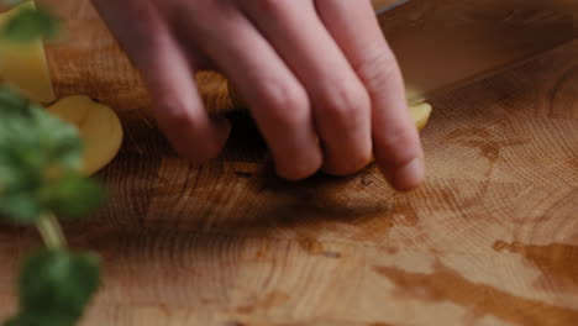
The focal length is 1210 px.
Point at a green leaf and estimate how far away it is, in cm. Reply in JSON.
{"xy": [57, 285], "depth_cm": 41.5}
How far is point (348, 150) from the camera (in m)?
0.638
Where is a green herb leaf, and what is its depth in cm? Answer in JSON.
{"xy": [73, 196], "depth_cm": 41.0}
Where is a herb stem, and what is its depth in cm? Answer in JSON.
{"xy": [51, 231], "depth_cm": 44.2}
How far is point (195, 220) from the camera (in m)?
0.656
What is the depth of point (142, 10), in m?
0.629
